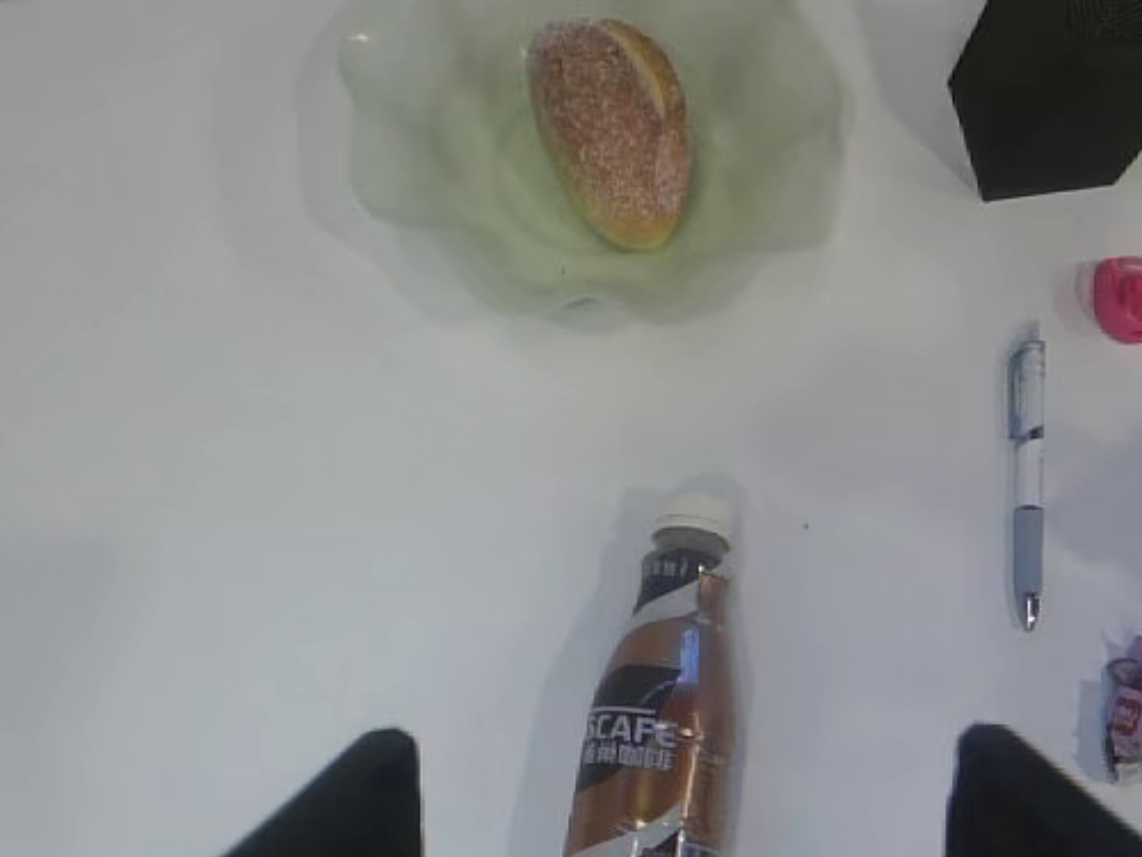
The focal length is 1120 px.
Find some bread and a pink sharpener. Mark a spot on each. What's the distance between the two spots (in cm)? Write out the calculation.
Bread: at (608, 108), depth ≈ 48.0 cm
Pink sharpener: at (1136, 291), depth ≈ 53.2 cm
Offset in the image plane ≈ 25.5 cm
Depth offset = 53.2 − 48.0 = 5.2 cm
Straight-line distance = √(offset in the image plane² + depth offset²) = √(25.5² + 5.2²) = 26.0 cm
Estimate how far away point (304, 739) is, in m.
0.45
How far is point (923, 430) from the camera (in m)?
0.52
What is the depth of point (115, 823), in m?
0.44
